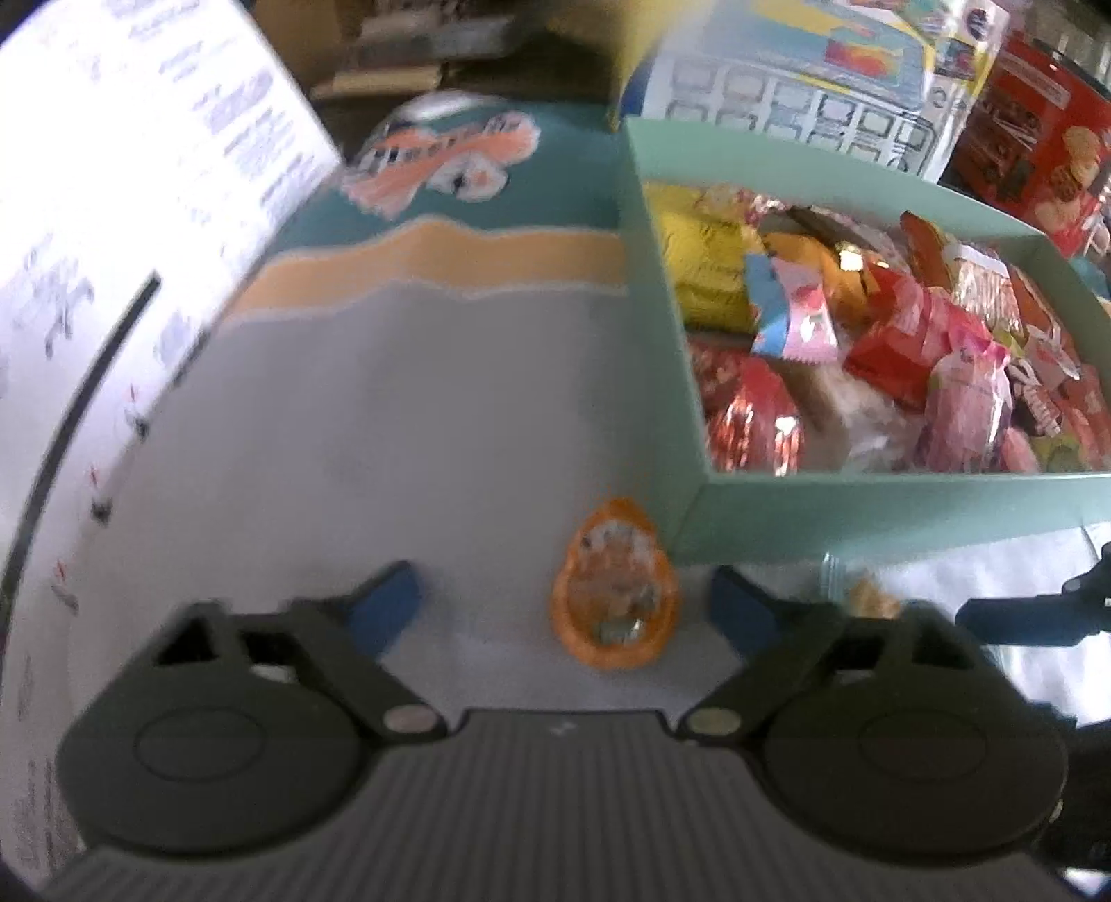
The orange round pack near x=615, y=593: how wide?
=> 3.8 cm
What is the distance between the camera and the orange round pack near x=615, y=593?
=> 14.9 cm
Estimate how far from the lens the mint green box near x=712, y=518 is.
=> 13.6 cm
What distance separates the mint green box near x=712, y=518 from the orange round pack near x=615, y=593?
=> 3.7 cm
